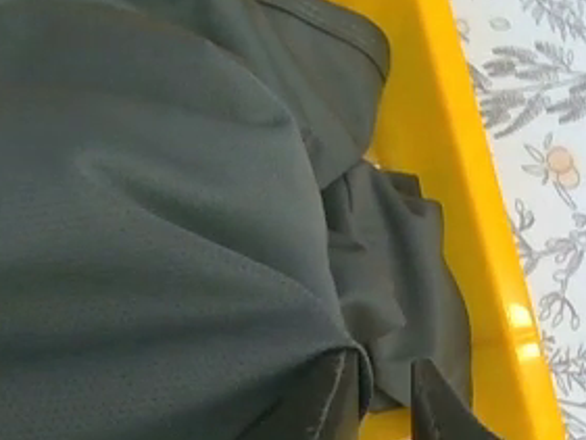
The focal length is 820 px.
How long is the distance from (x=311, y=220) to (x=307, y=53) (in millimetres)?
126

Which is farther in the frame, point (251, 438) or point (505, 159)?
point (505, 159)

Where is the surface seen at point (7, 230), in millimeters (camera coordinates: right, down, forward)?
(-52, 2, 157)

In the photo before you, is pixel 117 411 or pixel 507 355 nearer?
pixel 117 411

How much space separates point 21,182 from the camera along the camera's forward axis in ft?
0.53

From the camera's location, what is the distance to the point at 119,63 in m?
0.20

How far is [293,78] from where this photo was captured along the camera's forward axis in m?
0.27

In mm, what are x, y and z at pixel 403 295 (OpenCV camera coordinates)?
(37, 25, 267)

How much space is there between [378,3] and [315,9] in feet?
0.08

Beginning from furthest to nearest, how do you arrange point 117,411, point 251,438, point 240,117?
1. point 240,117
2. point 117,411
3. point 251,438

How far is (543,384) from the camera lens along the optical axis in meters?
0.25

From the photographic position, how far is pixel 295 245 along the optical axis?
0.17 metres

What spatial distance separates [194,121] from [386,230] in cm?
11.1

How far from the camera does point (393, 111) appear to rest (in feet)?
0.98

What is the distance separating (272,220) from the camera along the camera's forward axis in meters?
0.17

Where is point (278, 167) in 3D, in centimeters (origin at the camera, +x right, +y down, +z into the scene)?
(-0.3, -1.1, 17.5)

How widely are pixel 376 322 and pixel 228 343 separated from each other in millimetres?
109

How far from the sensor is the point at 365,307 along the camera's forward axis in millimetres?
247

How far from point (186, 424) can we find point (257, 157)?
0.196 ft

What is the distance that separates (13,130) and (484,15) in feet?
0.73

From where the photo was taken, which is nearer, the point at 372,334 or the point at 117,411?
the point at 117,411

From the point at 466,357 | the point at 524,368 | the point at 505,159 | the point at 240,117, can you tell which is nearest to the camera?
the point at 240,117

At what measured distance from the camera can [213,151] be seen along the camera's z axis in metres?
0.17
